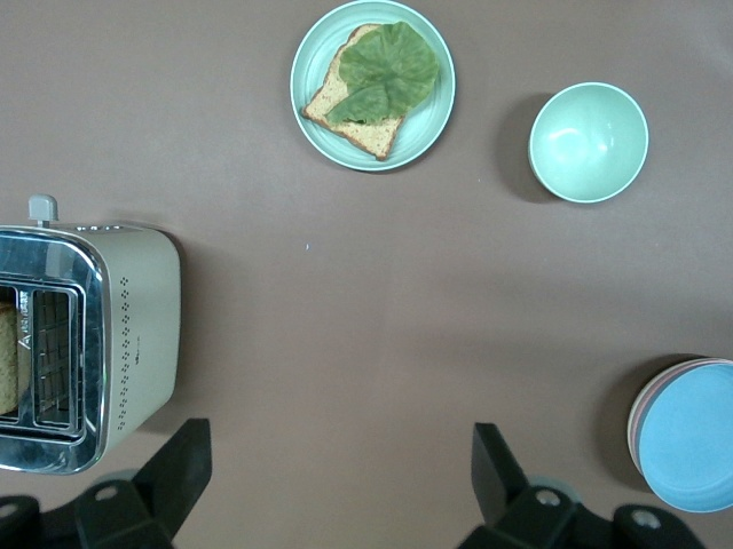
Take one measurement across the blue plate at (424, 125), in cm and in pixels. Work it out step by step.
True size ≈ 20.2 cm
Edges: (313, 144), (432, 25)
Apparent size = √((432 − 313)² + (144 − 25)²) = 168 px
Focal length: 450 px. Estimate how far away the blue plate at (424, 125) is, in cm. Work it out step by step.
Depth = focal length × true size / apparent size = 450 × 20.2 / 168 = 54.1 cm
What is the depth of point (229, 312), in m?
0.60
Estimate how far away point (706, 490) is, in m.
0.59
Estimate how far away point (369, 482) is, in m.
0.63
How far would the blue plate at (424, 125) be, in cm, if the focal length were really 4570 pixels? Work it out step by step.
Depth = focal length × true size / apparent size = 4570 × 20.2 / 168 = 549.5 cm
